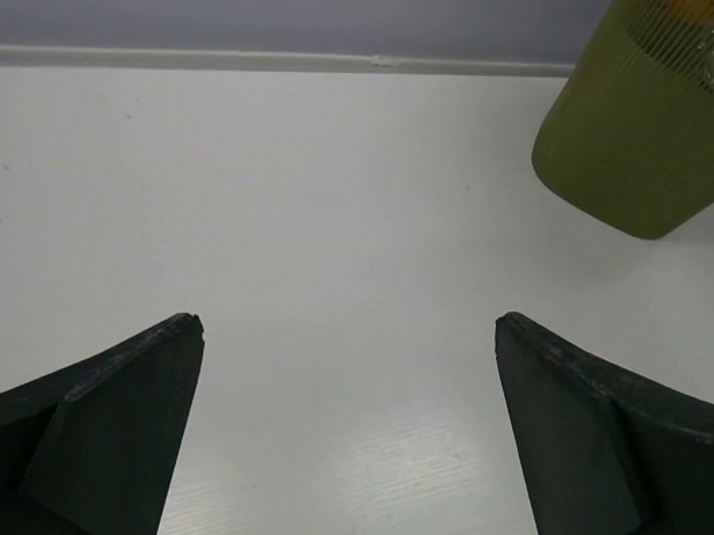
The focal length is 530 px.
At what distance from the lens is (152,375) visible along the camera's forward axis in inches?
4.60

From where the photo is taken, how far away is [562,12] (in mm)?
721

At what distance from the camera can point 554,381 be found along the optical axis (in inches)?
4.14

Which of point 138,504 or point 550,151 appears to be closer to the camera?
point 138,504

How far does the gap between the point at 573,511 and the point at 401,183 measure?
51.3cm

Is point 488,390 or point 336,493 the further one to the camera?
point 488,390

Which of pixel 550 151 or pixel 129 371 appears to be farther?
pixel 550 151

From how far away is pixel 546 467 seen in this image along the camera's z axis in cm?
11.1

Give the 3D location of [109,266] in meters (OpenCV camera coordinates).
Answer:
(-0.216, -0.001, 0.466)

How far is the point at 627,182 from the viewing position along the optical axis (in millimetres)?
569

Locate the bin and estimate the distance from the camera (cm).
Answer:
[665,107], 48.9 cm

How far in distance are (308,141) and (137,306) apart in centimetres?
26.0

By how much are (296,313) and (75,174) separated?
25.2 centimetres

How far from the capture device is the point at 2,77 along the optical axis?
549 mm

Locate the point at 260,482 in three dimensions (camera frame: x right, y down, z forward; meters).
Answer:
(-0.072, 0.162, 0.401)

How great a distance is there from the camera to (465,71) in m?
0.739

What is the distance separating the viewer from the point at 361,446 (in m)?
0.431

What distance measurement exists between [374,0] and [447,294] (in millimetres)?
382
